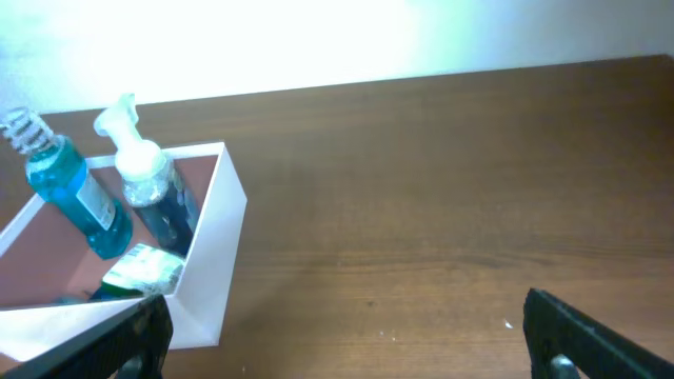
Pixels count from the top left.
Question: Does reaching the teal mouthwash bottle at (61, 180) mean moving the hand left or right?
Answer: Left

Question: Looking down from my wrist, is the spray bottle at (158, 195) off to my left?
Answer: Yes

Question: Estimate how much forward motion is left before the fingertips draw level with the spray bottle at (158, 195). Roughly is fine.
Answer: 9 inches

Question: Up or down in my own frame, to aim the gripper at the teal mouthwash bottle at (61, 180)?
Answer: Down

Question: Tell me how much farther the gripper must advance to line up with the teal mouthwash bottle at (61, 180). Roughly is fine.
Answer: 9 inches

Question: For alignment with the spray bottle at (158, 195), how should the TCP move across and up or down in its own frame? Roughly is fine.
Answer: 7 inches left / 3 inches down

